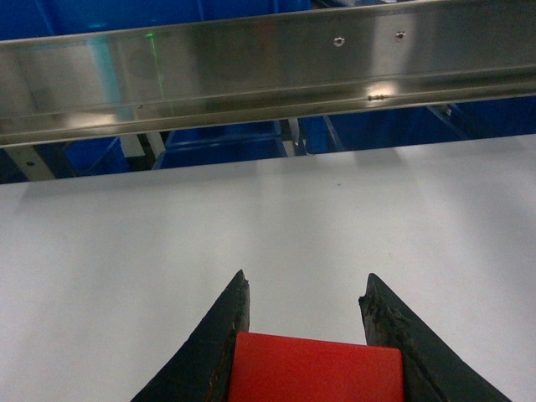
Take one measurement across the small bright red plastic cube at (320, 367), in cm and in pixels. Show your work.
Actual span ≈ 3.4 cm
Opposite edges: (233, 367), (402, 367)
Span in pixels = 402 − 233 = 169 px
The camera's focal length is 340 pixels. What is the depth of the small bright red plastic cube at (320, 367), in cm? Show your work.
Depth = focal length × actual span ÷ span in pixels = 340 × 3.4 ÷ 169 = 6.8 cm
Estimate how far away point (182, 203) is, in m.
0.41
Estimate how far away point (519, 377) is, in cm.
25.5
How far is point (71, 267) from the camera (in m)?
0.35
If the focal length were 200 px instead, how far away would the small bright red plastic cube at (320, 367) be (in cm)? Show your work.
Depth = focal length × actual span ÷ span in pixels = 200 × 3.4 ÷ 169 = 4.0 cm
